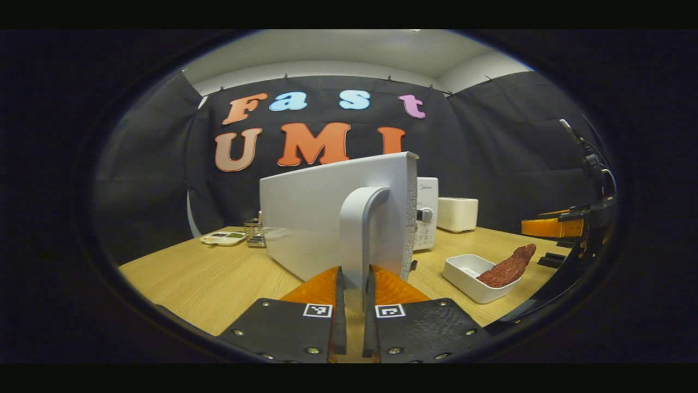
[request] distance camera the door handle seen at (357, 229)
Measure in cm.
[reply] roughly 11.3 cm
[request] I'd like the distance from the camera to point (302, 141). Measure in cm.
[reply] roughly 88.2 cm
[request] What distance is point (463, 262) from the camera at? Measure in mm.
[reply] roughly 272 mm
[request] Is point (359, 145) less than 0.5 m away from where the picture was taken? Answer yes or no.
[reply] no
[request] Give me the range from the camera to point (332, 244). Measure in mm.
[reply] roughly 174 mm
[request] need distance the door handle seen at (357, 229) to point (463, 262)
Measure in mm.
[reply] roughly 298 mm
